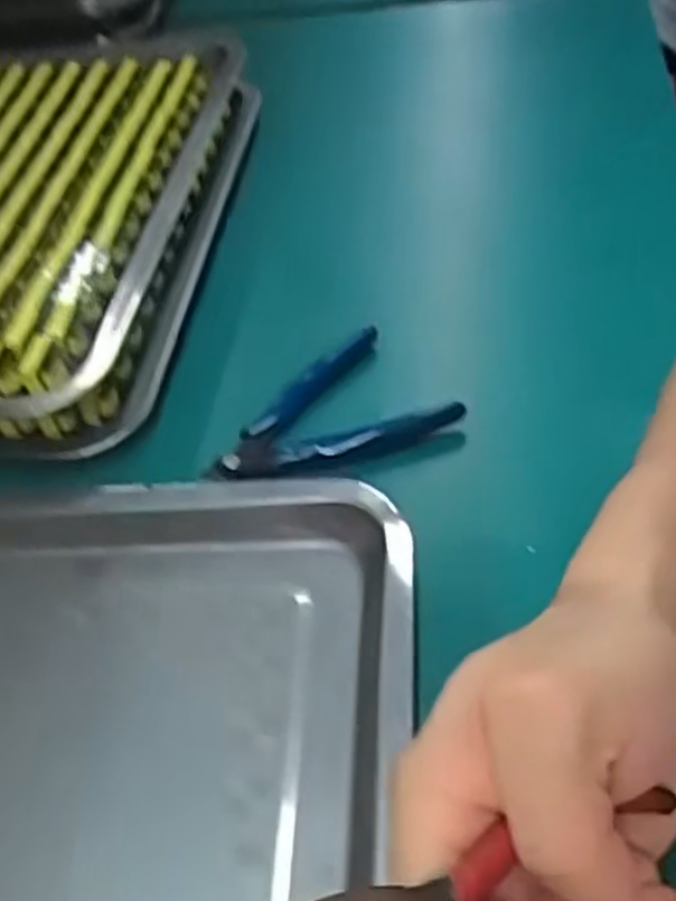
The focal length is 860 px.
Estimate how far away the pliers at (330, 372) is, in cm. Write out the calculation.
Edges: (212, 473), (466, 408)
Real size parallel to the image plane: about 12.5 cm
Apparent size = sqrt((466 - 212)^2 + (473 - 408)^2) = 262 px
Distance from the camera = focal length * real size / apparent size = 860 * 12.5 / 262 = 41.0 cm
